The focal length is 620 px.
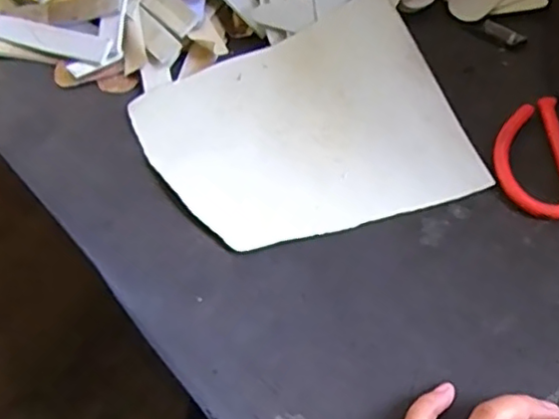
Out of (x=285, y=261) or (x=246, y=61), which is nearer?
(x=285, y=261)

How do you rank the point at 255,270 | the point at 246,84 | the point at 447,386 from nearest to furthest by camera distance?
the point at 447,386 < the point at 255,270 < the point at 246,84

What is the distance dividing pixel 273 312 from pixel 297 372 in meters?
0.036

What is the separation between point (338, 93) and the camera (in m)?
0.427

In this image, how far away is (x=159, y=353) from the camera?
33.3 centimetres

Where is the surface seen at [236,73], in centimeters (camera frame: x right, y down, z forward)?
(-3.0, -9.8, 44.9)

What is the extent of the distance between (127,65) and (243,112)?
106mm

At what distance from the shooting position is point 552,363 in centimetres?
32.5

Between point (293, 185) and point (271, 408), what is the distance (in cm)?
13.6

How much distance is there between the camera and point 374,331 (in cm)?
34.1

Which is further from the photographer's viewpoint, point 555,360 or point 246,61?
point 246,61

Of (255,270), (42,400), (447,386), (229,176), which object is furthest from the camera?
(42,400)

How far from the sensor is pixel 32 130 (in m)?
0.445

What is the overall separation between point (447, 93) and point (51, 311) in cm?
54.6

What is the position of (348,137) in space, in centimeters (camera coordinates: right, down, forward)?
(4.6, -4.8, 41.0)

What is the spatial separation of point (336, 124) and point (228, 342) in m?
0.163

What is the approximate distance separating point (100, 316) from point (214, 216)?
1.582 feet

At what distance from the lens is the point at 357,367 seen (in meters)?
0.333

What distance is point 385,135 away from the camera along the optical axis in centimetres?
40.9

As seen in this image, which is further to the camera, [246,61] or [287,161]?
[246,61]

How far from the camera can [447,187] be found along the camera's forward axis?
0.387 meters

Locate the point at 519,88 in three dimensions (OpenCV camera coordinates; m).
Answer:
(0.170, -0.086, 0.426)

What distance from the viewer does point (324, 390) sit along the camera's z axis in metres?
0.328
